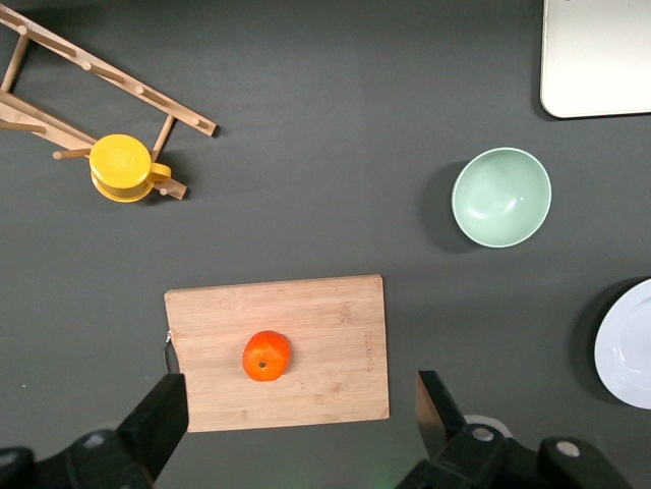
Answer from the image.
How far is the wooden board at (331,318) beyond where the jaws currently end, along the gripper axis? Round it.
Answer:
43 centimeters
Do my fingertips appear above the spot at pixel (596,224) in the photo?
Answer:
no
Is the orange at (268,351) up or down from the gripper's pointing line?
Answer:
down
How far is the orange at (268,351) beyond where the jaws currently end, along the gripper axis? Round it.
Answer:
39 centimeters
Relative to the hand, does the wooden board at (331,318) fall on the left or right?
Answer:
right
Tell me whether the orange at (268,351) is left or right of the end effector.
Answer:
left
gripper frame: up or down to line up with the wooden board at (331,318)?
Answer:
down
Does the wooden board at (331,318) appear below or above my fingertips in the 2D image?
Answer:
above
